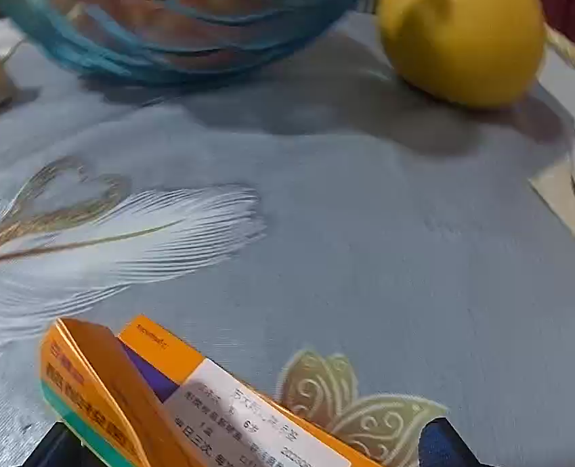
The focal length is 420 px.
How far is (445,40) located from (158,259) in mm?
232

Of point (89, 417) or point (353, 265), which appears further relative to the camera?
point (353, 265)

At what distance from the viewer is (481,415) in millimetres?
124

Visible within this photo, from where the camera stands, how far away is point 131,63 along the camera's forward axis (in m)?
0.211

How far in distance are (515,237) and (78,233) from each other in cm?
20.2

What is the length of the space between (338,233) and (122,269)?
88 mm

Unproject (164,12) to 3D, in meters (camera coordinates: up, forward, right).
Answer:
(0.113, 0.182, -0.057)

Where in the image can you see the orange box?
(223, 455)

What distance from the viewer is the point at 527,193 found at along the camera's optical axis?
0.221m

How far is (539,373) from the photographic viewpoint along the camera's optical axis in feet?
0.442

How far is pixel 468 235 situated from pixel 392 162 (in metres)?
0.057

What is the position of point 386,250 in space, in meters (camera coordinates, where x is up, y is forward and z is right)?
(-0.006, 0.172, 0.041)

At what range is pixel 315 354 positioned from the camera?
0.440 ft

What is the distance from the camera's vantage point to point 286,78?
0.875ft

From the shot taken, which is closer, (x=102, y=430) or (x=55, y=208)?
(x=102, y=430)

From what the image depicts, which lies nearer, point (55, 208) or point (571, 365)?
point (571, 365)

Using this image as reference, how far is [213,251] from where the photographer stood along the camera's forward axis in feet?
0.517

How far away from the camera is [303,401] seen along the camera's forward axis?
0.122m
